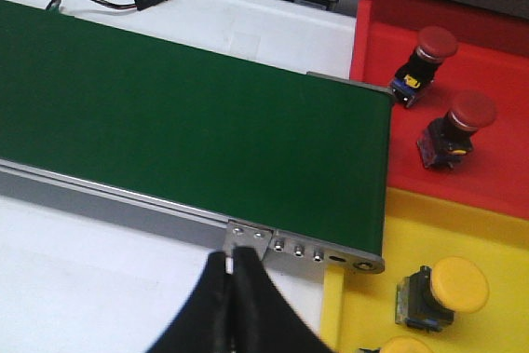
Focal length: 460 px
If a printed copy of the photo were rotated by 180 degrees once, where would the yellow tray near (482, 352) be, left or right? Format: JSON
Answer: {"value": "left"}
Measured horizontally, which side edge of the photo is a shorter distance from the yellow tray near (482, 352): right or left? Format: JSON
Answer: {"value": "right"}
